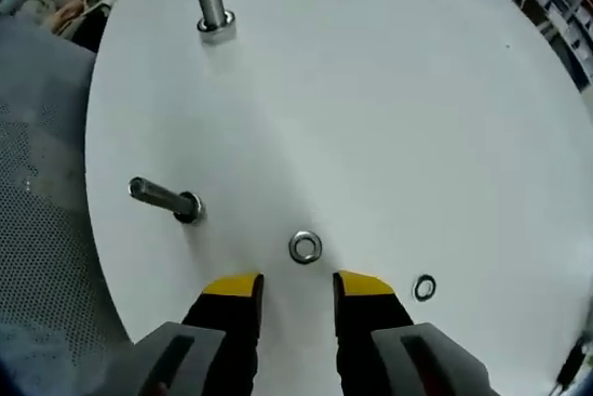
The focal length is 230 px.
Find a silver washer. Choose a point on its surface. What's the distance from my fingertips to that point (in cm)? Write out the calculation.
Where the fingertips would meet: pixel (306, 266), depth: about 12.8 cm
Silver washer: pixel (305, 235), depth: about 13.4 cm
Forward = object depth - fingertip depth = 13.4 - 12.8 = 0.6 cm
Right of the fingertips: about -0.1 cm
Down from the fingertips: about -1.8 cm
Straight-line distance = sqrt(forward^2 + right^2 + down^2) = sqrt(0.6^2 + (-0.1)^2 + (-1.8)^2) = 1.9 cm
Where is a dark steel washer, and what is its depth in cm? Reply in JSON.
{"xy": [425, 278], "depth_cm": 12.4}
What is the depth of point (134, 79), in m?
0.175
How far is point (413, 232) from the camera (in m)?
0.134
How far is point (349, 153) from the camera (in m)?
0.150
